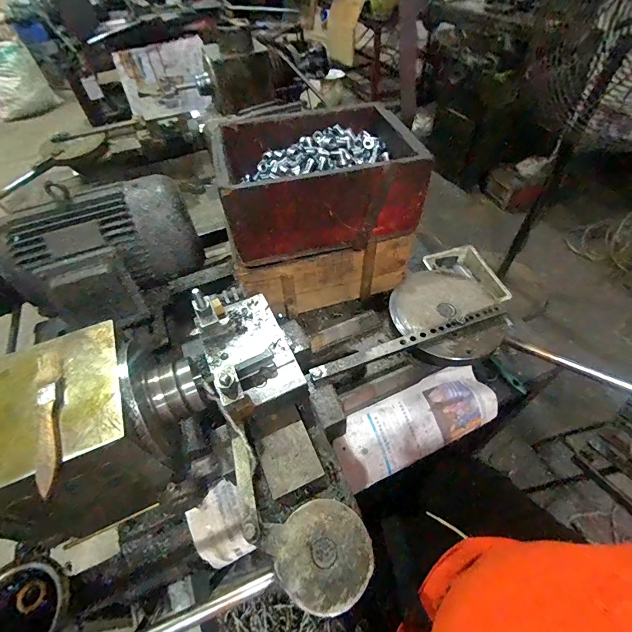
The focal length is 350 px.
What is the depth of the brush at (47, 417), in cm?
33.4
